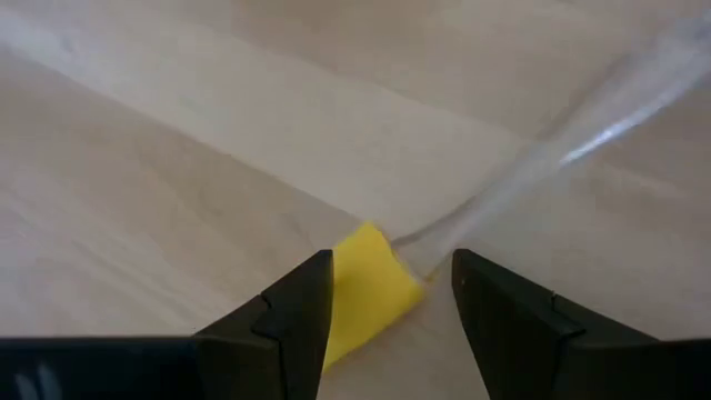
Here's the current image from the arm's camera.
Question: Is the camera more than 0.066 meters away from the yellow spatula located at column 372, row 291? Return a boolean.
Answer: true

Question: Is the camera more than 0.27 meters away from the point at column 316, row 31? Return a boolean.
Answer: false

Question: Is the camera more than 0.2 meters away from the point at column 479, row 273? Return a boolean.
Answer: false

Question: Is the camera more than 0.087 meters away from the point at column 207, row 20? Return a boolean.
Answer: true

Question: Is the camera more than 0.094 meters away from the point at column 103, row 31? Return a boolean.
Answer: true

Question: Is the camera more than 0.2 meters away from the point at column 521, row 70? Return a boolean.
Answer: false

